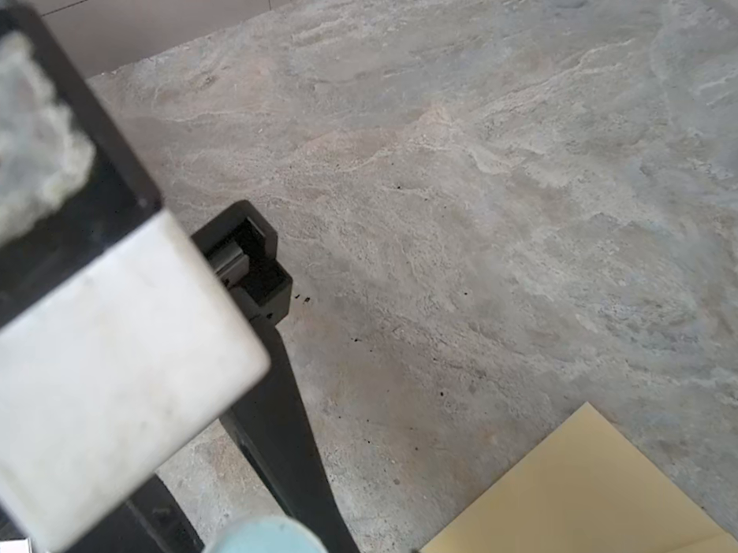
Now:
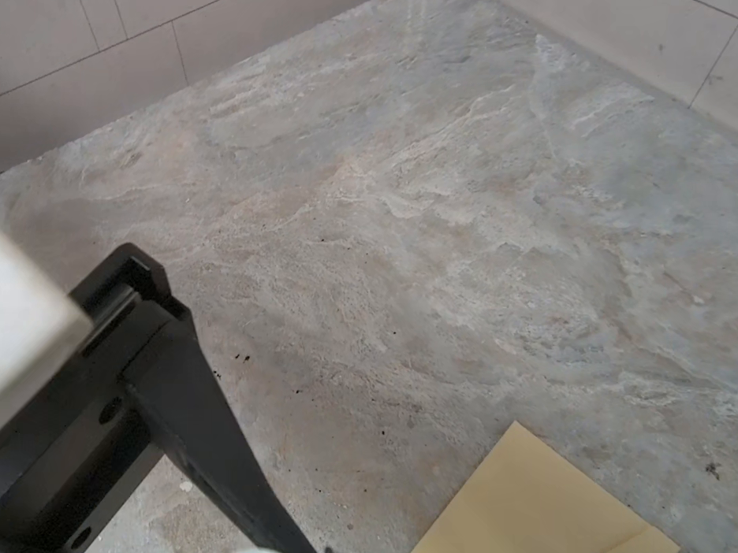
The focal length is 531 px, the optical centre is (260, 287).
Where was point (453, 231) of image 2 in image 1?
[544, 194]
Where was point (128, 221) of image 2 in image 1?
[198, 146]
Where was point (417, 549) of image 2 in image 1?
[464, 514]
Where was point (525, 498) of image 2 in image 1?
[588, 481]
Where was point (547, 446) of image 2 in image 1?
[619, 432]
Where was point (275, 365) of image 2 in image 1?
[336, 310]
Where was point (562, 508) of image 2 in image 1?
[627, 498]
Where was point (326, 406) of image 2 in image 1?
[385, 358]
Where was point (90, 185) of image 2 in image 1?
[162, 105]
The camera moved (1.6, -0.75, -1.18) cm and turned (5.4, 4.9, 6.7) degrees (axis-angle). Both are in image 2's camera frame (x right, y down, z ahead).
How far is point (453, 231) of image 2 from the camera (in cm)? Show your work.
Match in image 1: (544, 194)
Lens distortion: small
Without the rotation = (544, 194) rotated by (-5.4, -4.9, -6.7) degrees = (476, 219)
Disparity in x = 476 - 453 = 23 px
Pixels from centre = 476 - 260 = 216 px
Depth = (focal length * move right - pixels from centre * move ahead) / disparity = (531 * 1.6 - 216 * (-1.18)) / 23 = (849.6 - (-254.88)) / 23 = 1104.48 / 23 = 48.0 cm
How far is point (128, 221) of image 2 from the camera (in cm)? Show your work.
Match in image 1: (198, 146)
Lens distortion: small, but non-square pixels can throw off triangulation
Estimated depth ≈ 54.1 cm
